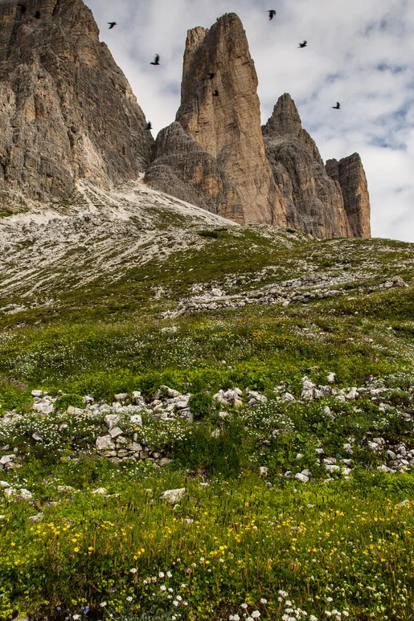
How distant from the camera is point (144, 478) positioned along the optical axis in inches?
338

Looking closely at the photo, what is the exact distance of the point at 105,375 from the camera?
13.8 m

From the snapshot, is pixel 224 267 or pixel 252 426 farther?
pixel 224 267

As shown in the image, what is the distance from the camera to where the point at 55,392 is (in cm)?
1276

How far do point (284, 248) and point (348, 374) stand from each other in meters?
58.6

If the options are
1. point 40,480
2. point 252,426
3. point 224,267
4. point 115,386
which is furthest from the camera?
point 224,267

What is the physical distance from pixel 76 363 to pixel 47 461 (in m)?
6.36

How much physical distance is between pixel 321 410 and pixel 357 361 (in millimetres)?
3886

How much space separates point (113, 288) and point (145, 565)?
46996 millimetres

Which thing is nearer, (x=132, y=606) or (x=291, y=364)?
(x=132, y=606)

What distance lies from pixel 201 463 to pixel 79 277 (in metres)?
58.5

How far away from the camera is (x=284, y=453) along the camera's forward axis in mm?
9633

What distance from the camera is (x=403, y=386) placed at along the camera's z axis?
12003 mm

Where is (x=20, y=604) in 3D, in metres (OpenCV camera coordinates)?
(-2.11, 3.31, 4.56)

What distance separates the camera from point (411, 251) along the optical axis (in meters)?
50.4

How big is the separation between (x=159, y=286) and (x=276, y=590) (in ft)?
135

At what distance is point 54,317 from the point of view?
34.7 metres

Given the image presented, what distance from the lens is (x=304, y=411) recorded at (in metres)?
11.0

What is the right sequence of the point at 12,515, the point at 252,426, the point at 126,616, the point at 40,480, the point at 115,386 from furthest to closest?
1. the point at 115,386
2. the point at 252,426
3. the point at 40,480
4. the point at 12,515
5. the point at 126,616

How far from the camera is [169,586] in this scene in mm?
5029

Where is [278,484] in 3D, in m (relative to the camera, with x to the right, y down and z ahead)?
(1.52, 3.69, 8.49)

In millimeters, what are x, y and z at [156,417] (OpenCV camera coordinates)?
(-1428, 2970, 10971)

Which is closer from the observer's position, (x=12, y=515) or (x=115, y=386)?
(x=12, y=515)
